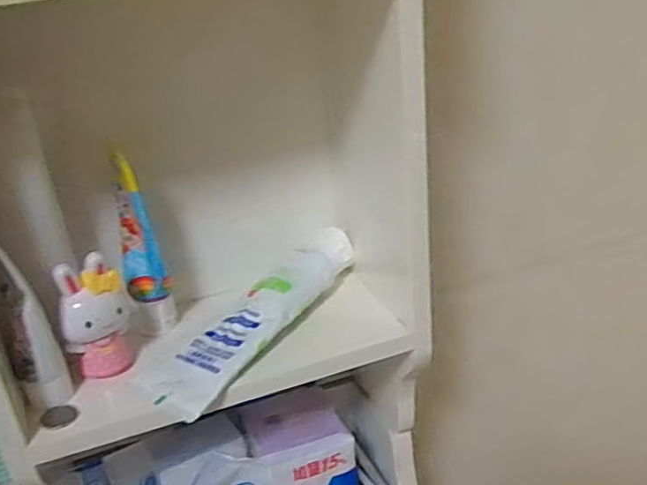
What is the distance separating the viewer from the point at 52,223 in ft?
1.158

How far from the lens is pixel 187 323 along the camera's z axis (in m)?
0.425

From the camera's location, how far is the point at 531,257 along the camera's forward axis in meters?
0.565

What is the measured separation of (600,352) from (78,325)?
498 millimetres

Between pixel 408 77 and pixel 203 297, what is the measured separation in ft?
0.670

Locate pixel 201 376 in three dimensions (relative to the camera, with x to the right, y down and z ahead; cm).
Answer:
(-6.6, 7.3, 35.0)

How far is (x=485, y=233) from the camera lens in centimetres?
53.3

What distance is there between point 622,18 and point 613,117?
0.075 meters

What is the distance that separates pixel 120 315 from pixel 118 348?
2.6cm

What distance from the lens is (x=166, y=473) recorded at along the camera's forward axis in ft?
1.419

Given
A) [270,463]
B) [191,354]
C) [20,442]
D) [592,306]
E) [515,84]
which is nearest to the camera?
[20,442]

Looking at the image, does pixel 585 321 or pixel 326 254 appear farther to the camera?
pixel 585 321

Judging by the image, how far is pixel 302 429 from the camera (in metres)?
0.443

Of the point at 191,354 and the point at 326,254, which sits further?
the point at 326,254

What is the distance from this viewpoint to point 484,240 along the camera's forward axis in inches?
21.03

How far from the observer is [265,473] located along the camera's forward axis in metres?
0.423

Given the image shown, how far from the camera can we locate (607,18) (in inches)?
19.69

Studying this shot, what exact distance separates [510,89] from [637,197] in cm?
17.5

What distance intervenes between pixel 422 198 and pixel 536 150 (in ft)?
0.697

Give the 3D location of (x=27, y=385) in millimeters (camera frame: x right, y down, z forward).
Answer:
(-155, 75, 339)

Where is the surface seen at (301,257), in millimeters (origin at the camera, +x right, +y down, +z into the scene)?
(-14, 10, 417)

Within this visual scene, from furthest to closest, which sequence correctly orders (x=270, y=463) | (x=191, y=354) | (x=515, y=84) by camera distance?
(x=515, y=84), (x=270, y=463), (x=191, y=354)

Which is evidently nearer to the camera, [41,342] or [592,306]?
[41,342]
